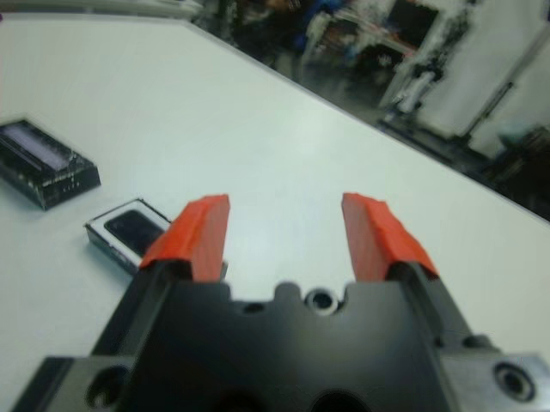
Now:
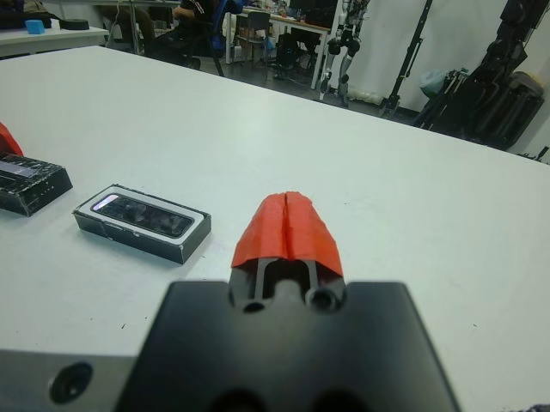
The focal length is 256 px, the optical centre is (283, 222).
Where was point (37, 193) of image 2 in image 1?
[59, 189]
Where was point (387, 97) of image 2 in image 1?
[458, 134]
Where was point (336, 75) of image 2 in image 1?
[409, 100]
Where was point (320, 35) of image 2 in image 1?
[402, 55]
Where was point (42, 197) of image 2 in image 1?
[63, 193]
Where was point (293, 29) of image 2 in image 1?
[376, 44]
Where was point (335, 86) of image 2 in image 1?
[405, 110]
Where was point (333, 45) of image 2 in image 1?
[416, 69]
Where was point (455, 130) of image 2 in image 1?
[526, 191]
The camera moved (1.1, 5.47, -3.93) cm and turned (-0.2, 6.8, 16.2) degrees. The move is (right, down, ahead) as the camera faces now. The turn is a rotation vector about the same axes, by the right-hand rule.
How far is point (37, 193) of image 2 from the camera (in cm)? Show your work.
Same point in image 1: (59, 189)
Lens distortion: small
Without the rotation = (59, 189) rotated by (0.2, -6.8, -16.2) degrees = (-1, 260)
Disparity in y = 260 − 193 = 67 px
Pixels from centre = 260 − 222 = 38 px
Depth = (focal length × move down − pixels from centre × move ahead) ÷ disparity = (256 × 5.47 − 38 × (-3.93)) ÷ 67 = (1400.32 − (-149.34)) ÷ 67 = 1549.66 ÷ 67 = 23.1 cm
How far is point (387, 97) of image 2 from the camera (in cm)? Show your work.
Same point in image 1: (458, 134)
Lens distortion: small
Without the rotation = (458, 134) rotated by (0.2, -6.8, -16.2) degrees = (388, 100)
Disparity in y = 100 − 97 = 3 px, too small to triangulate
Estimated depth ≈ 304.3 cm
